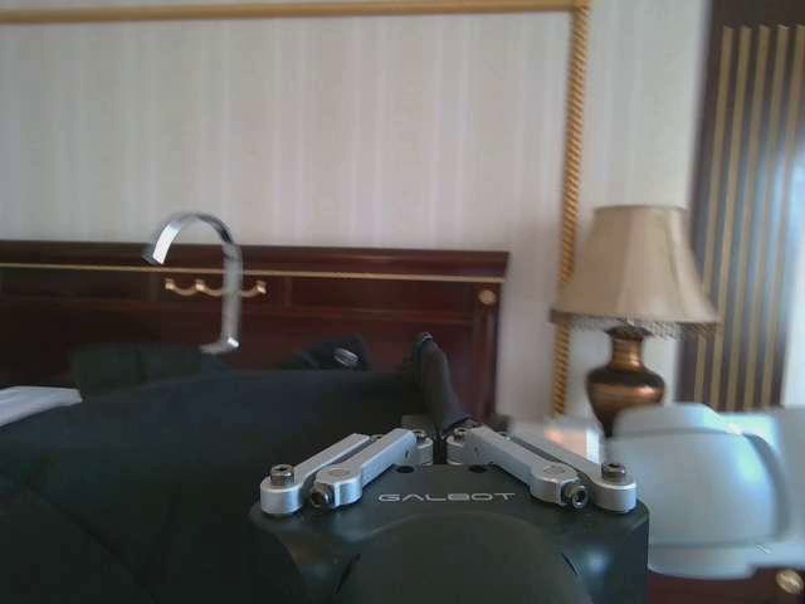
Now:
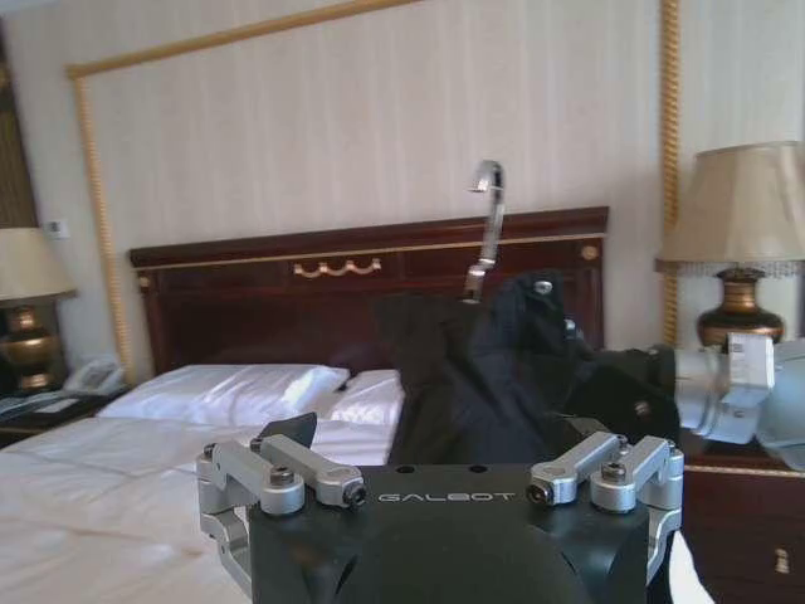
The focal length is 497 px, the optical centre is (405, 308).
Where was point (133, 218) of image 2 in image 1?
out of view
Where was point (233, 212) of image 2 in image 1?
[99, 211]
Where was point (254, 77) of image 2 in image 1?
[143, 65]
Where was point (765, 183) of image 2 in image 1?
[655, 243]
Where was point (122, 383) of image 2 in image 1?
out of view
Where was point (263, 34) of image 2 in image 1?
[159, 20]
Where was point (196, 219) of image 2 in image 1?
[52, 214]
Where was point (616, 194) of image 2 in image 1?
[517, 240]
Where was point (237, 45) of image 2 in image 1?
[126, 27]
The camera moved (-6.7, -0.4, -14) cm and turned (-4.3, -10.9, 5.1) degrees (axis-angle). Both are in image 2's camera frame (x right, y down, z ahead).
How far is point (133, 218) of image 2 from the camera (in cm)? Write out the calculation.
Match in image 1: out of view, so can't triangulate
Estimated depth ≈ 221.9 cm
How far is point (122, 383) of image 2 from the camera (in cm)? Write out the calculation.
Match in image 1: out of view, so can't triangulate
Estimated depth ≈ 224.5 cm
